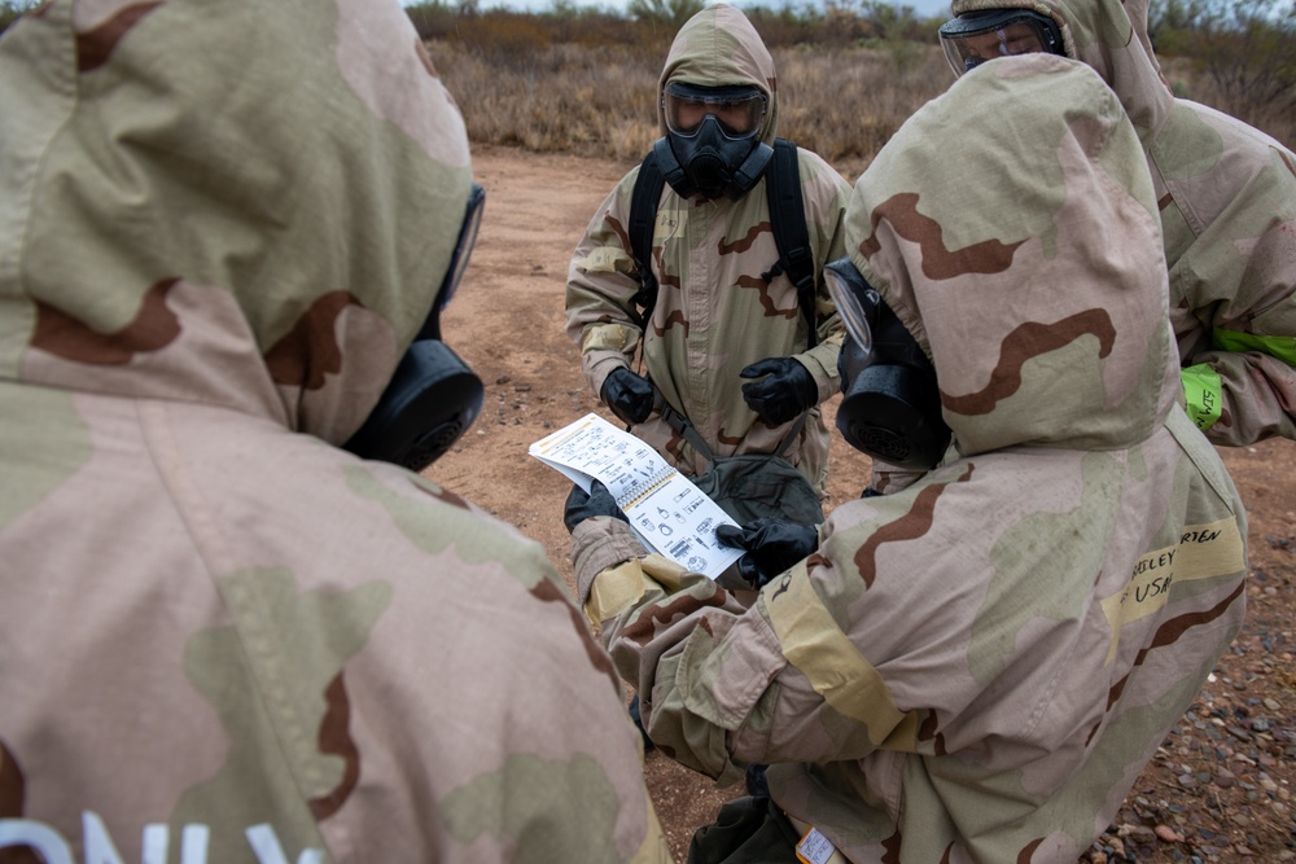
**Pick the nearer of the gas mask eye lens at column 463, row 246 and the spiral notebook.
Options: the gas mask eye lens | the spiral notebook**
the gas mask eye lens

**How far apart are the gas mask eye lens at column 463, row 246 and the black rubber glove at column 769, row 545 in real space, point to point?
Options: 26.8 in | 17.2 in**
26.8 in

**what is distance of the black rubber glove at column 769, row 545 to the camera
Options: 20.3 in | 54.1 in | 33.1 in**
54.1 in

